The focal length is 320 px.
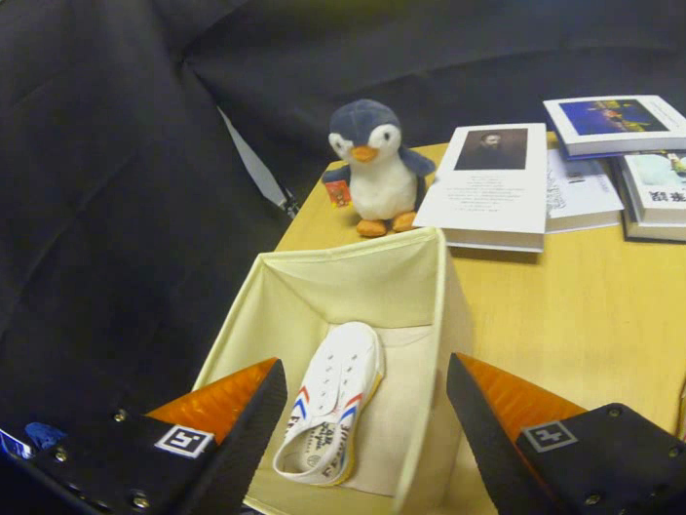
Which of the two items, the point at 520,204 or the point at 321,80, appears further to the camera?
the point at 321,80

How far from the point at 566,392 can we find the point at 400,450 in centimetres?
18.0

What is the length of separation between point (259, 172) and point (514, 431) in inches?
43.23

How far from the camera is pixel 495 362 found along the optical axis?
11.58 inches

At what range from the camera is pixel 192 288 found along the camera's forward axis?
87.6cm

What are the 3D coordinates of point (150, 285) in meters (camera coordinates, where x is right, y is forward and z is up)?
(-0.540, 0.780, -0.097)

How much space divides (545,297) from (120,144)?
0.977 metres

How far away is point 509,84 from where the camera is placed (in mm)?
520

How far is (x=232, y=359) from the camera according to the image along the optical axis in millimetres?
271

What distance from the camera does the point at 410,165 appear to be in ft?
1.448

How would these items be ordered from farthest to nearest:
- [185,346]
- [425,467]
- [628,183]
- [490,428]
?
[185,346] > [628,183] > [425,467] > [490,428]

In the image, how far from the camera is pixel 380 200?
47.3 cm

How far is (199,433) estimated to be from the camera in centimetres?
7.6

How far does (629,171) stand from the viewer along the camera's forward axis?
27.0 cm

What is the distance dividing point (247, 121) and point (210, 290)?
1.978 feet

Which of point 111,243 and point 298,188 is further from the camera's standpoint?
point 298,188

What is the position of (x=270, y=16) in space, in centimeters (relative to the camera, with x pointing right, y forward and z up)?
(-19.6, 54.9, 66.8)
